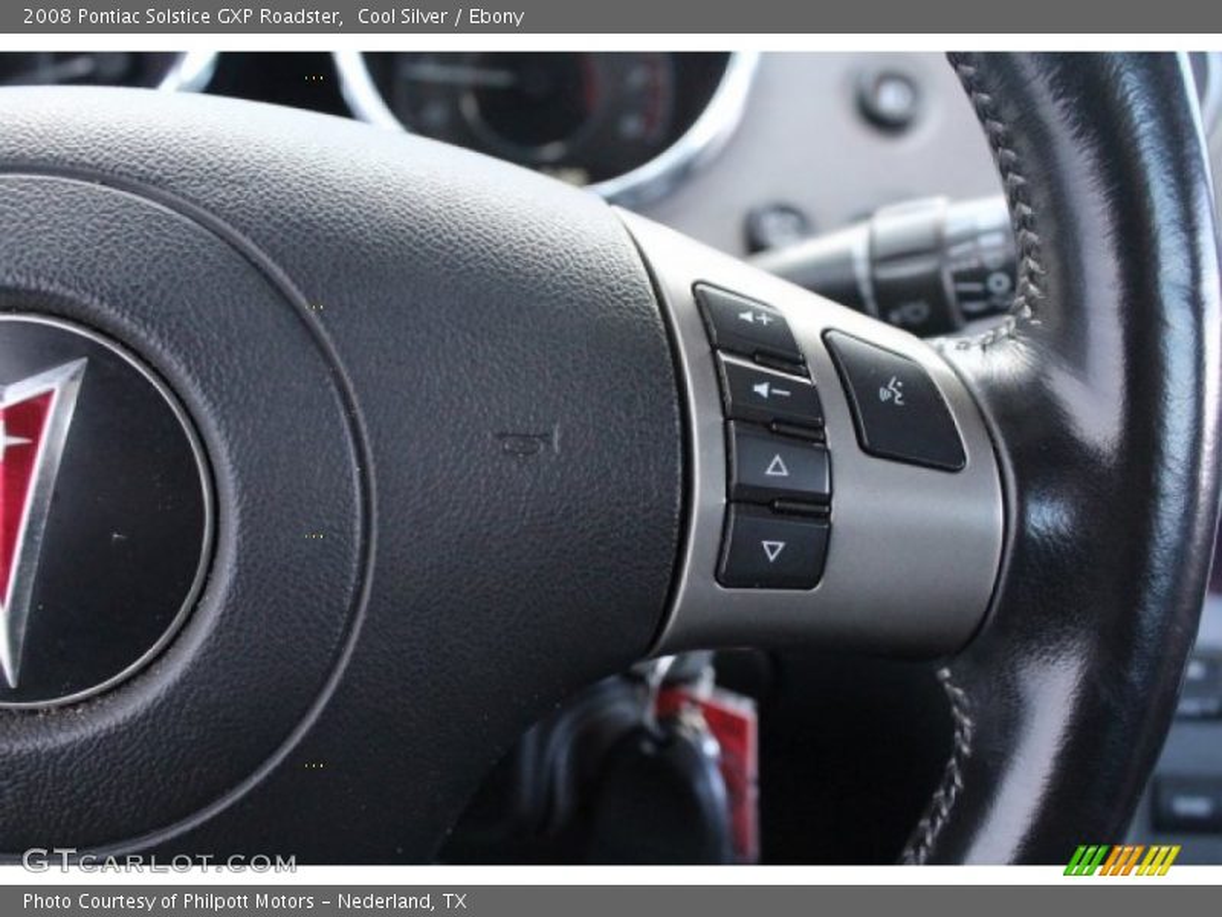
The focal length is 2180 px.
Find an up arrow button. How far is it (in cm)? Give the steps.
Position in the image: (776, 468)
Opposite edges: (730, 454), (830, 483)
Apparent span = √((830 - 730)² + (483 - 454)²) = 104 px
True span ≈ 1.7 cm
Depth = focal length · true span / apparent span = 2180 · 1.7 / 104 = 35.6 cm
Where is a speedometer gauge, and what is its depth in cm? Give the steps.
Position in the image: (559, 107)
Opposite edges: (345, 92), (737, 119)
Apparent span = √((737 - 345)² + (119 - 92)²) = 393 px
True span ≈ 11.4 cm
Depth = focal length · true span / apparent span = 2180 · 11.4 / 393 = 63.2 cm
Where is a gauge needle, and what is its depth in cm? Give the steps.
Position in the image: (459, 75)
Opposite edges: (400, 71), (517, 80)
Apparent span = √((517 - 400)² + (80 - 71)²) = 117 px
True span ≈ 3.4 cm
Depth = focal length · true span / apparent span = 2180 · 3.4 / 117 = 63.4 cm
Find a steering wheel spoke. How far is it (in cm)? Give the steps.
Position in the image: (821, 471)
Opposite edges: (631, 214), (927, 654)
Apparent span = √((927 - 631)² + (654 - 214)²) = 530 px
True span ≈ 9.0 cm
Depth = focal length · true span / apparent span = 2180 · 9.0 / 530 = 37.0 cm
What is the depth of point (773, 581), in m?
0.366
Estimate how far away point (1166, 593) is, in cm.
36.5
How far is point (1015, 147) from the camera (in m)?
0.375
